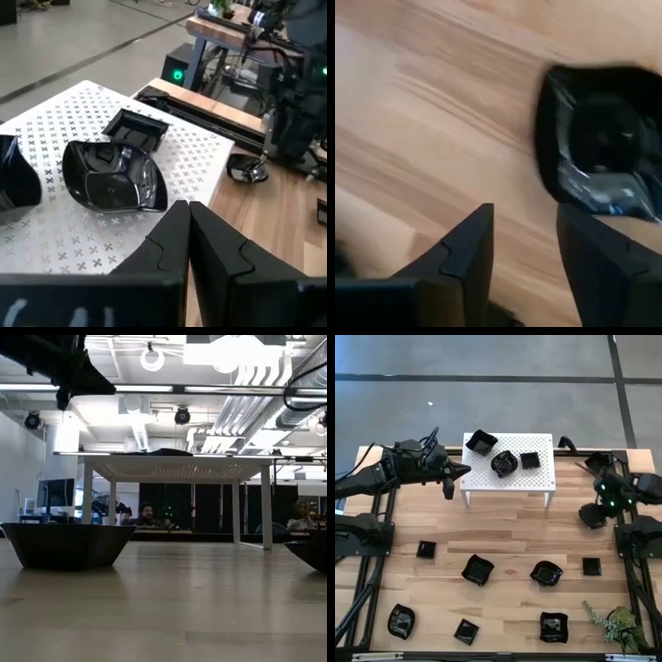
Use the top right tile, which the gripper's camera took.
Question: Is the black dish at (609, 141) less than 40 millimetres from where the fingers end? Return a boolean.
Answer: False

